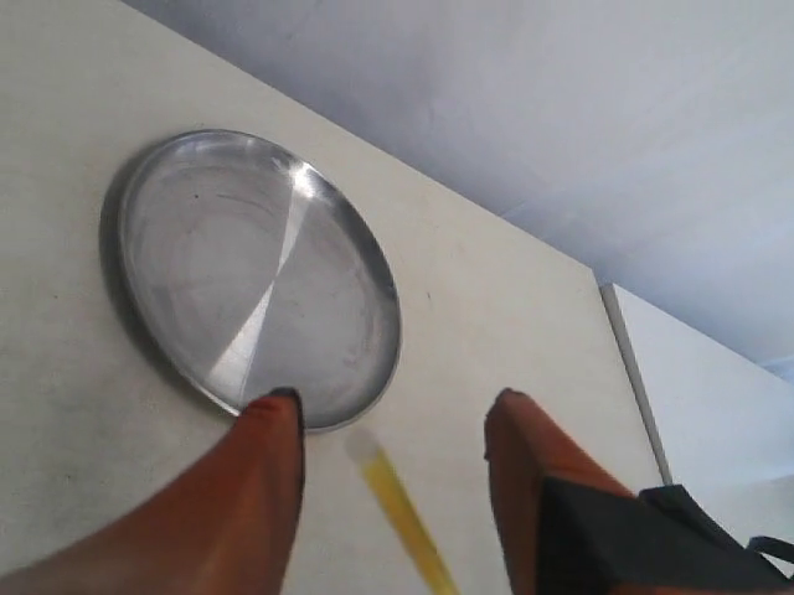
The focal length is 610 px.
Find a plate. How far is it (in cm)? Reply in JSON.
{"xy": [261, 282], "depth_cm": 47.4}
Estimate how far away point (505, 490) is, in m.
0.105
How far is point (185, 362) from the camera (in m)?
0.391
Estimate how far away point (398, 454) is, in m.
0.502
